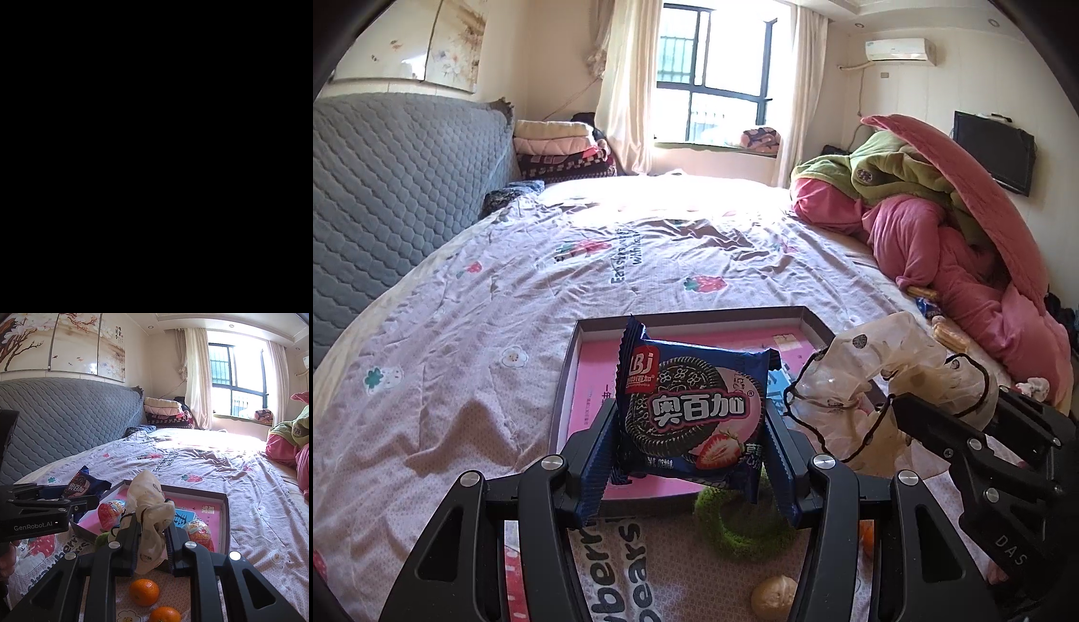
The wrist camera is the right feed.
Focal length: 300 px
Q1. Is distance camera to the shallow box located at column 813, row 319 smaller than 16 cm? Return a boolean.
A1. false

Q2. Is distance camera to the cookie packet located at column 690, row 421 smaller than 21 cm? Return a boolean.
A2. true

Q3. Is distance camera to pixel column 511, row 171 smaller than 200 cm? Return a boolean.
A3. true

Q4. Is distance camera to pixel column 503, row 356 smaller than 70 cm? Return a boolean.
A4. true

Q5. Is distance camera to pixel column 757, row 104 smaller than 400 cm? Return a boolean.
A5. true

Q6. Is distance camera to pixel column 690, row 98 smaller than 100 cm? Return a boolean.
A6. false

